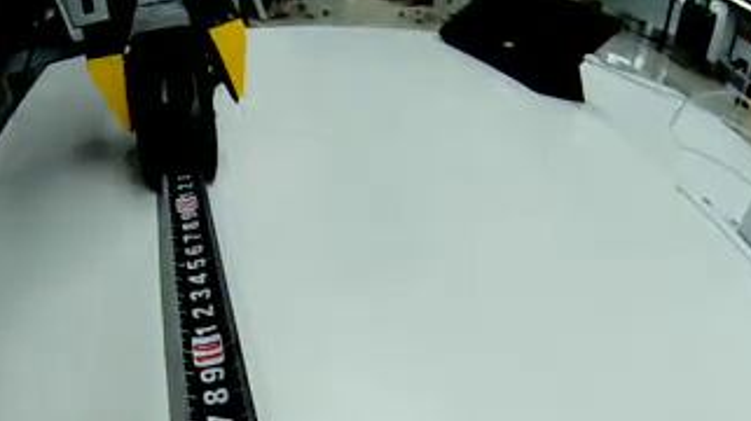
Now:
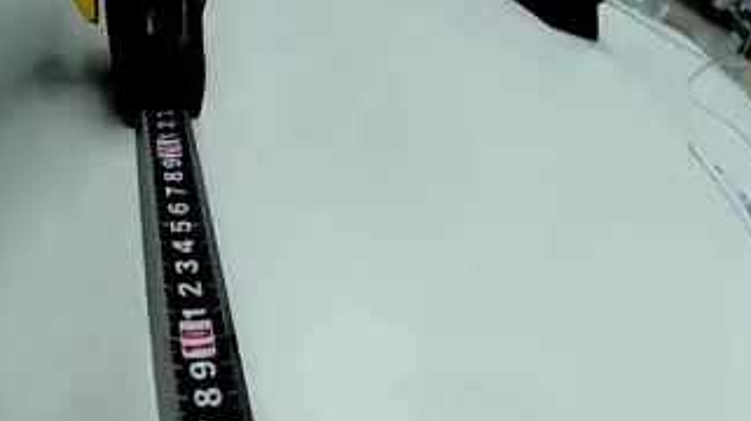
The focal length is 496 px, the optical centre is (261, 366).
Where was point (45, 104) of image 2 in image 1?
[80, 178]
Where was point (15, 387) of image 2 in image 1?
[42, 408]
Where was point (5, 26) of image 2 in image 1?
[41, 112]
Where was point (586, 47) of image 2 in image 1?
[574, 109]
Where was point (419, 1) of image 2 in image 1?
[417, 80]
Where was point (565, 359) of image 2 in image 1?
[562, 377]
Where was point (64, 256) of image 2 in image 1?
[93, 301]
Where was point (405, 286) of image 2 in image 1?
[404, 321]
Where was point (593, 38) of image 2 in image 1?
[580, 100]
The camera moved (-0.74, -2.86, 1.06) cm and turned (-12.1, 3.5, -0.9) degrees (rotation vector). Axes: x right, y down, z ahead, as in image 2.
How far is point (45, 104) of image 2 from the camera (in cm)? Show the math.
Match in image 1: (80, 178)
Lens distortion: too large to triangulate
Depth by eye ≈ 23.2 cm
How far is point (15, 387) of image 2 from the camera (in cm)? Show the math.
Match in image 1: (42, 408)
Lens distortion: too large to triangulate
Depth by eye ≈ 15.5 cm
